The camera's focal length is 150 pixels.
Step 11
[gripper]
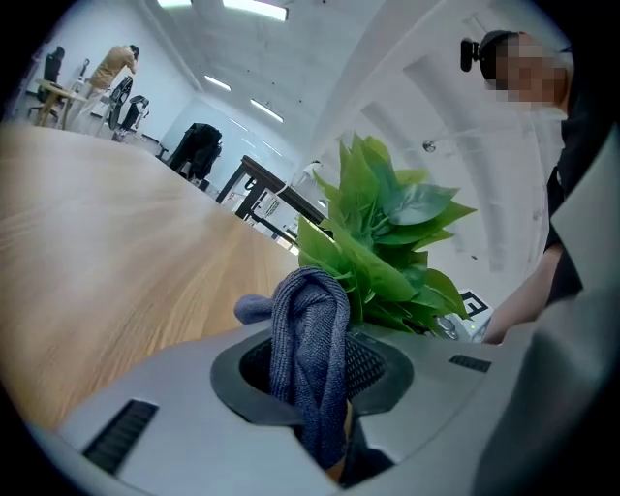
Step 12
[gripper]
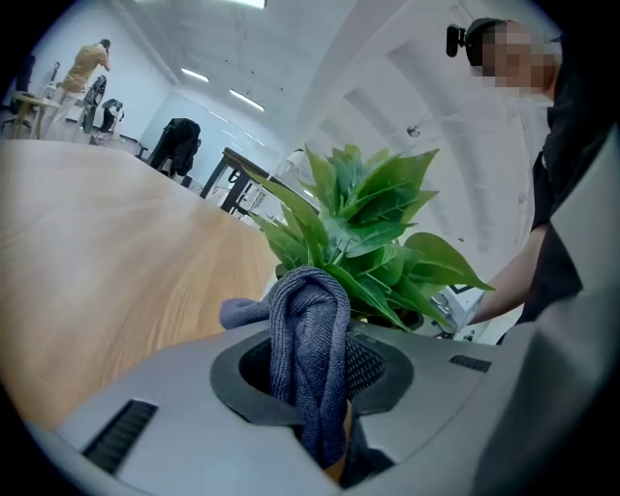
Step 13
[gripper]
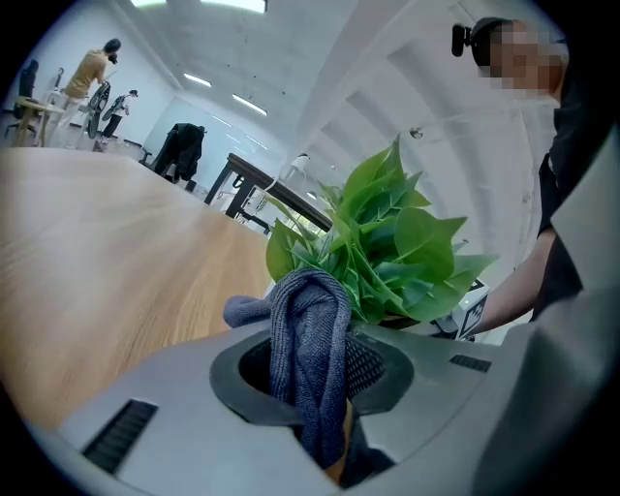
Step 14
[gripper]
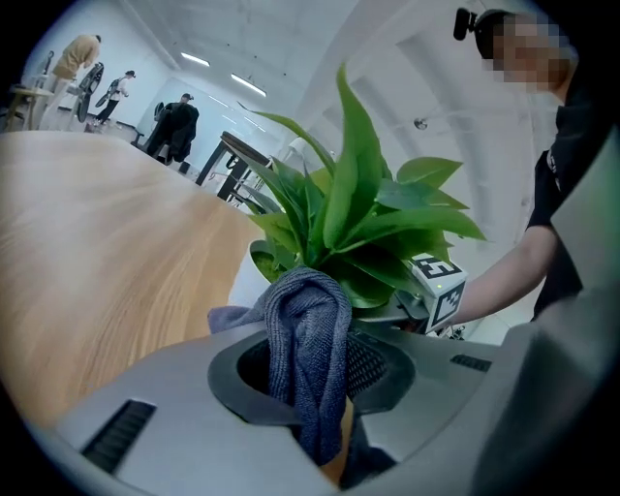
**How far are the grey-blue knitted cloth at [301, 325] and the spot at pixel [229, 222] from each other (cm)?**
43.0 cm

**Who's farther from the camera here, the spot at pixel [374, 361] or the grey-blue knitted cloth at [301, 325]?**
the grey-blue knitted cloth at [301, 325]

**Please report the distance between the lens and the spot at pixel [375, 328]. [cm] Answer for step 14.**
8.2 cm

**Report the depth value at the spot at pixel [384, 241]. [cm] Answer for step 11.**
11.4 cm

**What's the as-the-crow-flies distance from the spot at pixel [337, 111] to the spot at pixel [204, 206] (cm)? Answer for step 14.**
426.6 cm

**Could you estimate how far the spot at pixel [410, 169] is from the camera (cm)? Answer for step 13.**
295.9 cm

